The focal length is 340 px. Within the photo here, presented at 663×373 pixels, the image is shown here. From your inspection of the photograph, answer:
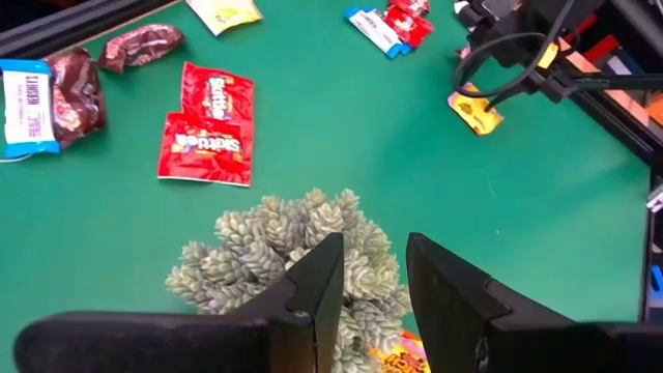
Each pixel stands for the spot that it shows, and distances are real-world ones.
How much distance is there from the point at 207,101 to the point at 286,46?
13.8 cm

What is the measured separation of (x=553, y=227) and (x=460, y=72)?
259mm

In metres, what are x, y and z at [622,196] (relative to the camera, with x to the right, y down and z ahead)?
(0.481, 0.011, 0.555)

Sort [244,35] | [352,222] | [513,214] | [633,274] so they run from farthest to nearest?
[633,274], [513,214], [244,35], [352,222]

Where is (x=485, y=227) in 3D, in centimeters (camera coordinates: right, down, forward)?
(19.0, 4.8, 42.0)

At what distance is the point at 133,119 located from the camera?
0.317 meters

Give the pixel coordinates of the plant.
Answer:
[285,258]

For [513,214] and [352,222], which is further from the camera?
[513,214]

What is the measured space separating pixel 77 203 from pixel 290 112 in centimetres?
22.1

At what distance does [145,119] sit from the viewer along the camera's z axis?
0.322m

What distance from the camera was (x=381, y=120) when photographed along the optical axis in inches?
16.96

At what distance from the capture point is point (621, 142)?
0.622 m

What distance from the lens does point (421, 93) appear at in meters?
0.478

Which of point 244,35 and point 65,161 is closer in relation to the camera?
point 65,161

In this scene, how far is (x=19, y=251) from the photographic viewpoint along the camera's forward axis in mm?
248

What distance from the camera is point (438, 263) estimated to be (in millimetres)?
78

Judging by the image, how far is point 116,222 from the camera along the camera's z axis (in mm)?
278

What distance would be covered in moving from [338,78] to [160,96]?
0.694ft
